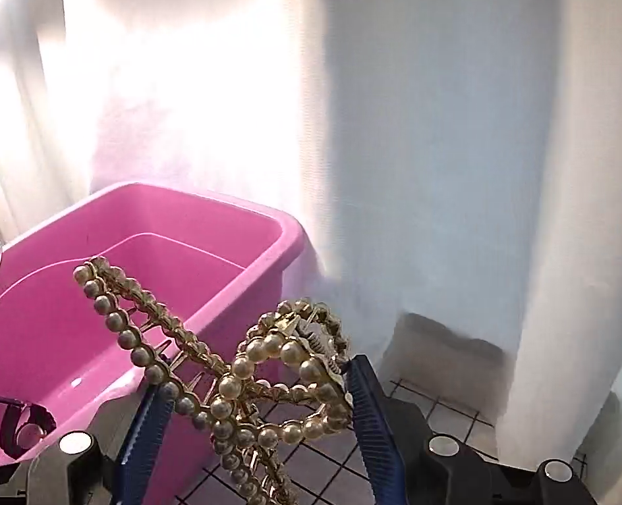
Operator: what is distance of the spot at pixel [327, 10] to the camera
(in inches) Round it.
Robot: Approx. 8in.
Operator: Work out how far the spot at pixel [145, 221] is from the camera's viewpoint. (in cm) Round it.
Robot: Approx. 44cm.
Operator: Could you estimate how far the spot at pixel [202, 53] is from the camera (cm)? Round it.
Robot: Approx. 36cm.
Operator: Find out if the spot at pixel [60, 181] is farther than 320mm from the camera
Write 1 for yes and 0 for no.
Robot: 1
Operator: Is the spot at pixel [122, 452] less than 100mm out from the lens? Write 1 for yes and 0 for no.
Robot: 1
